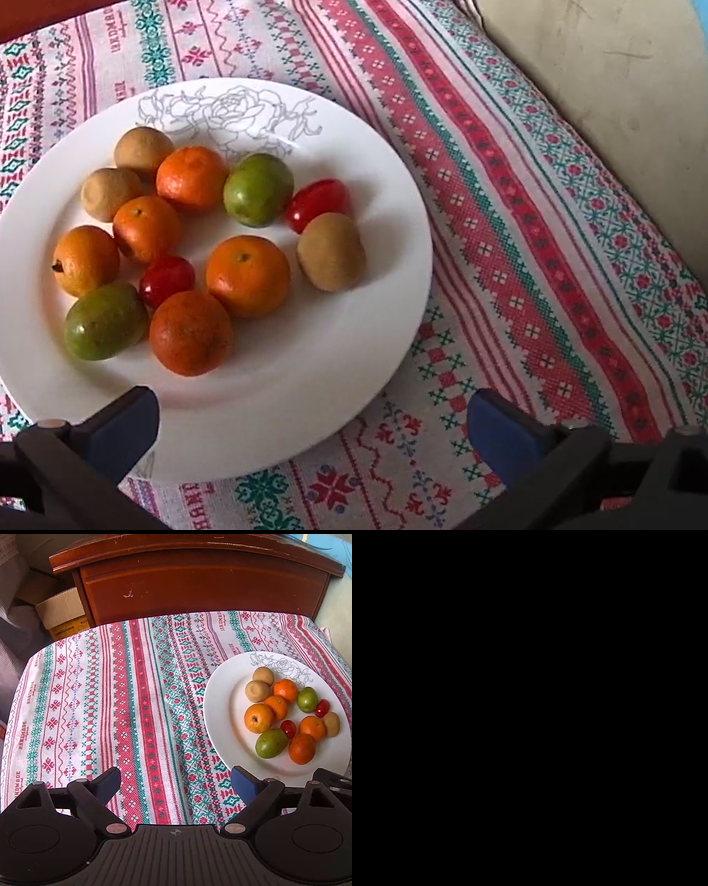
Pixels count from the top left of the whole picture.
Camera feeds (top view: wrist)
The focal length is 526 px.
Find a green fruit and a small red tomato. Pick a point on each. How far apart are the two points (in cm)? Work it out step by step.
Green fruit: pixel (105, 321), depth ~ 19.0 cm
Small red tomato: pixel (166, 281), depth ~ 20.4 cm
Offset across the image ~ 2.6 cm
Depth offset = 20.4 - 19.0 = 1.4 cm
Distance = sqrt(offset across the image**2 + depth offset**2) = sqrt(2.6**2 + 1.4**2) = 3.0 cm
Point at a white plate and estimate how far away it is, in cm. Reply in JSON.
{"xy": [376, 249], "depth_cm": 22.3}
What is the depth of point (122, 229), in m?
0.212
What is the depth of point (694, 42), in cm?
17.0
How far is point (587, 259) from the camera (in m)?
0.222
